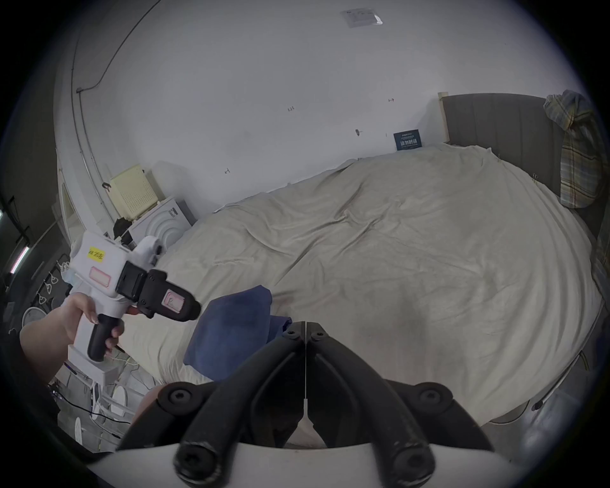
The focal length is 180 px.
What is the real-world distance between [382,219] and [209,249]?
2.196ft

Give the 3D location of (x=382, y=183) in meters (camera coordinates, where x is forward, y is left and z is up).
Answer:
(0.585, -0.276, 0.218)

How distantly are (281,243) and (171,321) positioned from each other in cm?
42.2

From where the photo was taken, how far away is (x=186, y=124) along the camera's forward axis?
1032 millimetres

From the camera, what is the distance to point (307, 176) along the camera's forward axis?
118.7 centimetres

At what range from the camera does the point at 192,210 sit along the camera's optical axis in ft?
5.07

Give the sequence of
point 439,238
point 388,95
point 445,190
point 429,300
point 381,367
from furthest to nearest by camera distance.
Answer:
point 388,95, point 445,190, point 439,238, point 429,300, point 381,367

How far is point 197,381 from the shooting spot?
0.818 ft

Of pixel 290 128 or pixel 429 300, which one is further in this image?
pixel 290 128

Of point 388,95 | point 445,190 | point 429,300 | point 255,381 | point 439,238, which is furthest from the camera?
point 388,95

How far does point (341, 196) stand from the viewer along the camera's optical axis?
613 millimetres

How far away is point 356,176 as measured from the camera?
73.0cm

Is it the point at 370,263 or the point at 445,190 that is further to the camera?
the point at 445,190

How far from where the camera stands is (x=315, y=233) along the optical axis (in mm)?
486

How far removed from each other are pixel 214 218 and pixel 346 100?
1.16 metres

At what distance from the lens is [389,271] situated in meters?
0.31

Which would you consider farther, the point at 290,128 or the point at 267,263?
the point at 290,128

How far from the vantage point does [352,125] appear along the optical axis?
36.83 inches

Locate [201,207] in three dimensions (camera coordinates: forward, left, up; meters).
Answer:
(1.507, 0.980, 0.349)

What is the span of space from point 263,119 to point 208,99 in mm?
491

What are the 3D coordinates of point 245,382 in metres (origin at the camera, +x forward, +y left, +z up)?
(0.052, 0.022, -0.051)

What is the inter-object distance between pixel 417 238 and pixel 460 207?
16.6 centimetres

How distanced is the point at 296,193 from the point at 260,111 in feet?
2.25
